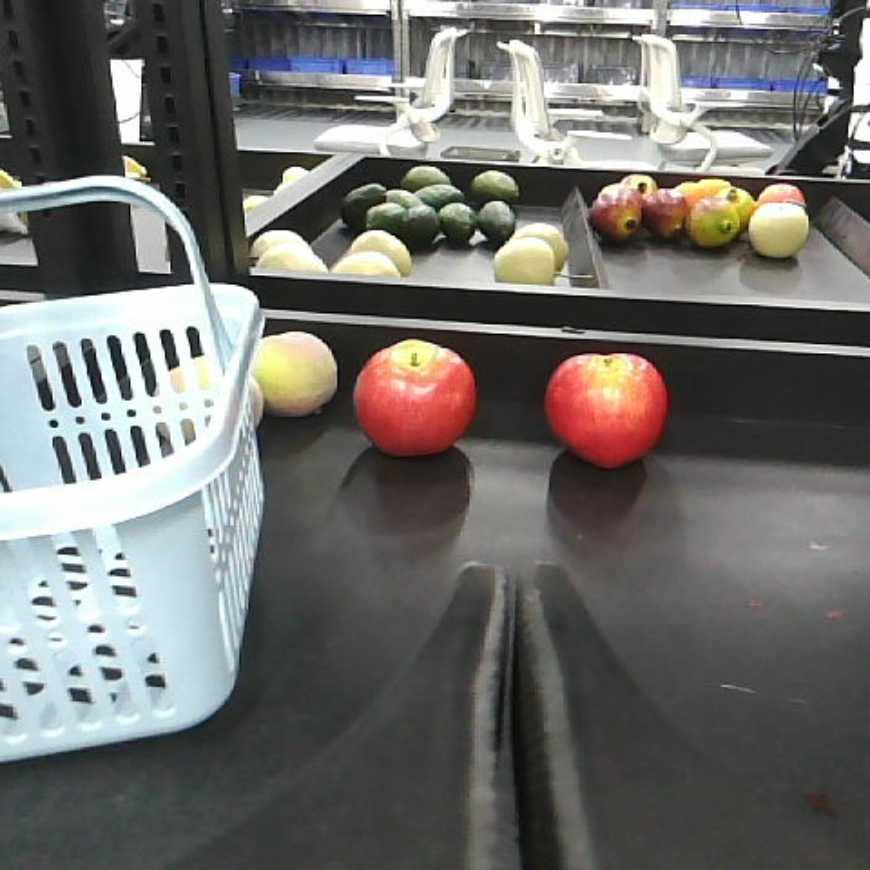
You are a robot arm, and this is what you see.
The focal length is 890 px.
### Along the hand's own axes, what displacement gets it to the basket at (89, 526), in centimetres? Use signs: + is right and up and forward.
-15.9, -9.6, 20.9

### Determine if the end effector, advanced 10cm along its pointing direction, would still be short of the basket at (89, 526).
Yes.

